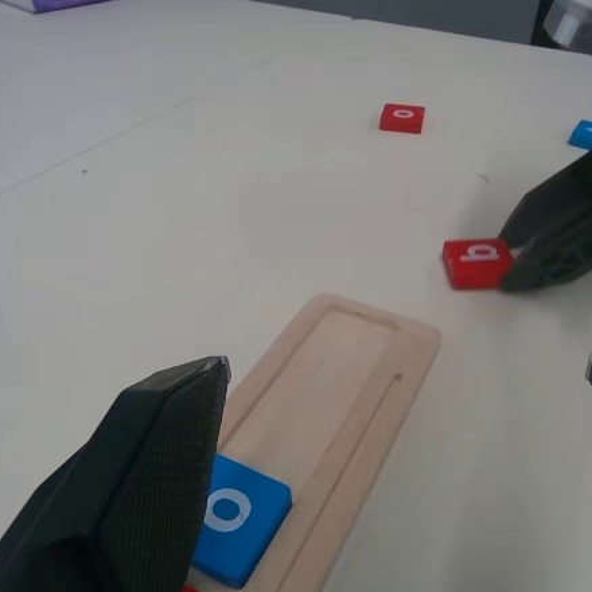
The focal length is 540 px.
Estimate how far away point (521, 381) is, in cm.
21.0
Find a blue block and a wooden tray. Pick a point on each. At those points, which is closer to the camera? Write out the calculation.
Blue block: at (249, 503), depth ≈ 15.6 cm
Wooden tray: at (315, 417), depth ≈ 18.7 cm
Compare the depths: 15.6 < 18.7
Answer: blue block
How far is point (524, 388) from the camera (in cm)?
20.7
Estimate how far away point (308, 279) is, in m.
0.250
